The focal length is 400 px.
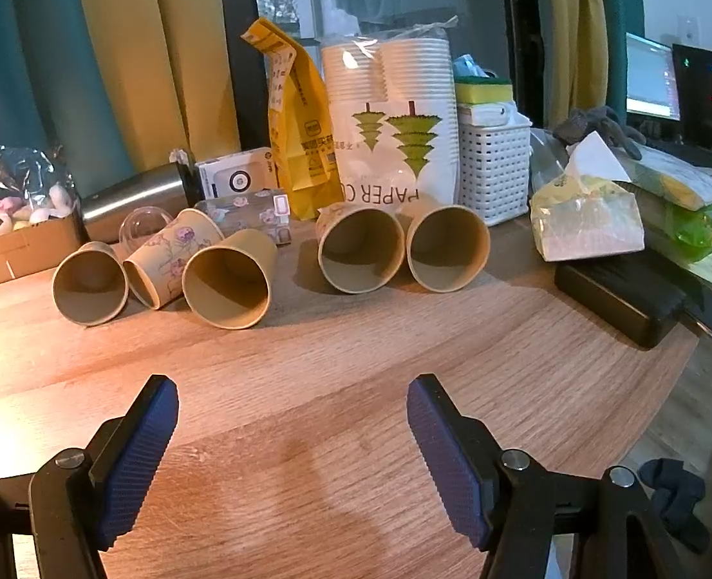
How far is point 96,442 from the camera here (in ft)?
0.244

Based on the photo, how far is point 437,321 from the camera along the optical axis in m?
0.295

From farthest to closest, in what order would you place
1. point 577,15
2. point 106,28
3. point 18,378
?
point 577,15
point 106,28
point 18,378

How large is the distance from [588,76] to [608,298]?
2.995ft

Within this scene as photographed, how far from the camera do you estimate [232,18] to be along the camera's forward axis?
51.3cm

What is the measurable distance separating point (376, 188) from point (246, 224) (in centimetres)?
14.0

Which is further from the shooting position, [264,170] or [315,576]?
[264,170]

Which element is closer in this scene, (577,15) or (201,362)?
(201,362)

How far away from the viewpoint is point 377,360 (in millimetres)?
261

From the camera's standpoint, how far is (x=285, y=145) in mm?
450

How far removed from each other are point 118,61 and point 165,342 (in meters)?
0.383

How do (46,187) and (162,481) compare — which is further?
(46,187)

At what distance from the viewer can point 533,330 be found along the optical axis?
27.5cm

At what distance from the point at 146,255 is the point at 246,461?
0.202m

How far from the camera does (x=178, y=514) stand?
15.9cm

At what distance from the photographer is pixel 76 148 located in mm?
418

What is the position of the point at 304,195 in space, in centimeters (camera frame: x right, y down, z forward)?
(-6.1, -11.5, 47.5)

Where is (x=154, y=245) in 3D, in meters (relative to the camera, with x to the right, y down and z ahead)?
(-0.172, -0.037, 0.309)

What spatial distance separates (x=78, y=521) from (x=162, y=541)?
0.129 meters

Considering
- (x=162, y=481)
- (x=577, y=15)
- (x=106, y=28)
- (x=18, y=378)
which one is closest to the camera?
(x=162, y=481)

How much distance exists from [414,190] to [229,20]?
43.9cm

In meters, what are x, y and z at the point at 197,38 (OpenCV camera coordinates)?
(-0.202, -0.342, 0.427)

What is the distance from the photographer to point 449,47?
331mm
